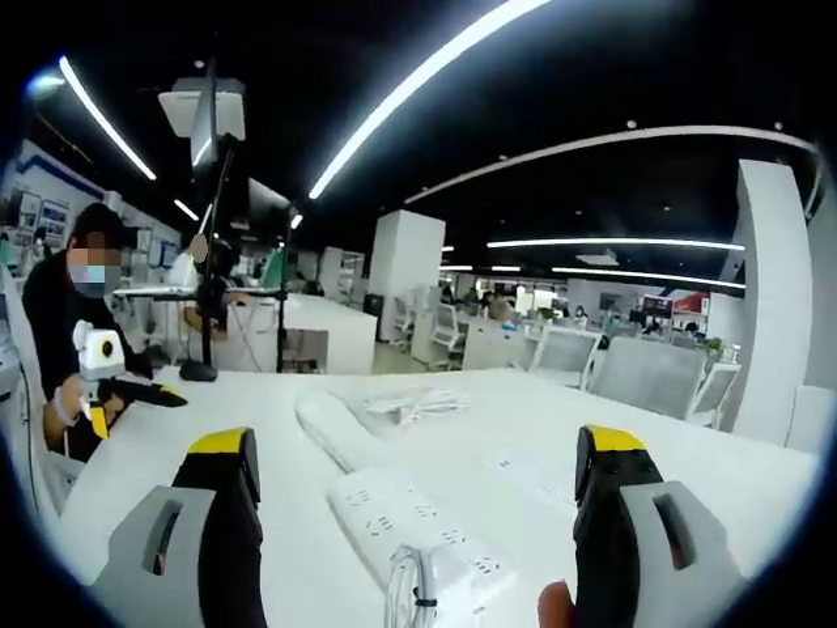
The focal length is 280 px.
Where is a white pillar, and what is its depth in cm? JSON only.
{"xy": [408, 238], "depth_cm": 500.0}
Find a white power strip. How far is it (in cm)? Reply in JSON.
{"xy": [382, 513], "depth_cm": 21.5}
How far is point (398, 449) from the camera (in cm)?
39.2
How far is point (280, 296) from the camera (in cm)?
156.7
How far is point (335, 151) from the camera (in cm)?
295.8
